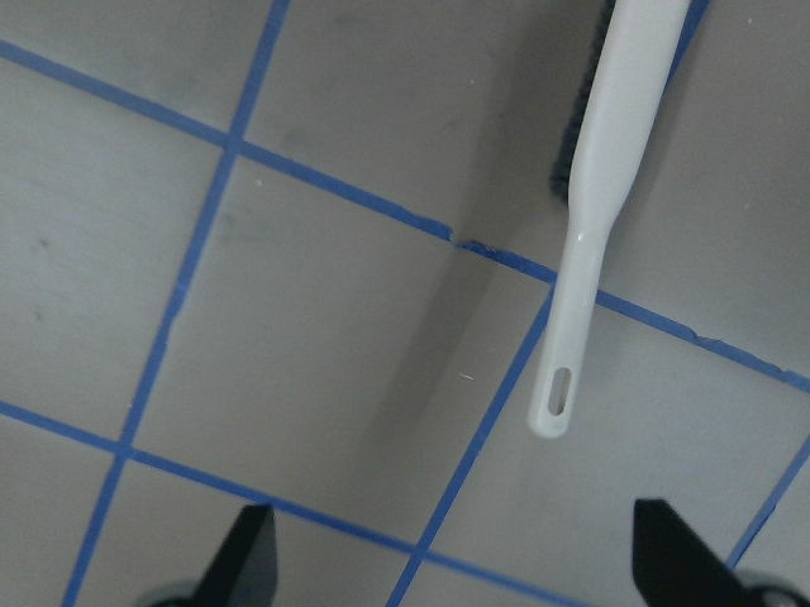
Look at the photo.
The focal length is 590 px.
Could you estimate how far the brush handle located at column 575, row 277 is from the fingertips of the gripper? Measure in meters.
0.224 meters.

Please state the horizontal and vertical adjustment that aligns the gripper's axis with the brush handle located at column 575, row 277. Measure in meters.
Right 0.088 meters / up 0.056 meters.

